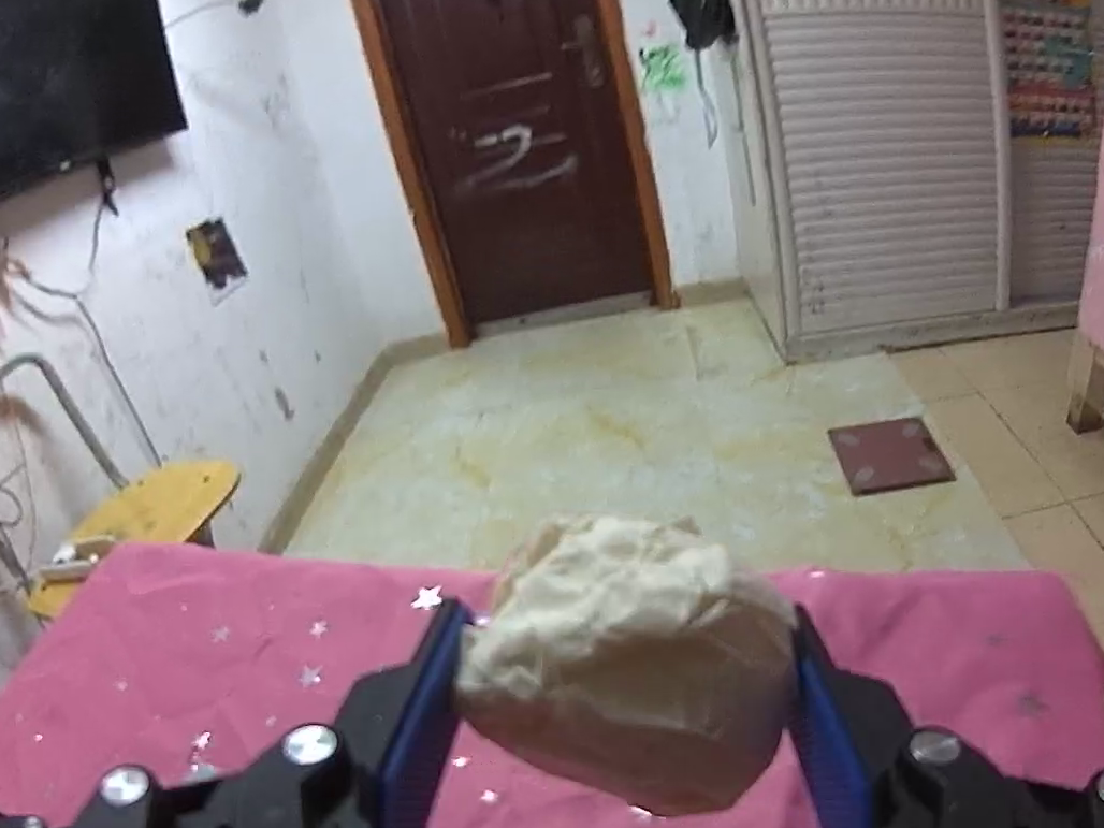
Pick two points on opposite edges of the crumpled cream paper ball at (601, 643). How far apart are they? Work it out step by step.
Physical size ≈ 5.2 cm
Edges: (491, 600), (786, 715)
Size in the image = √((786 - 491)² + (715 - 600)²) = 317 px
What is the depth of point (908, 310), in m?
1.862
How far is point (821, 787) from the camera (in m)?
0.085
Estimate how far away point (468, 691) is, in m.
0.099
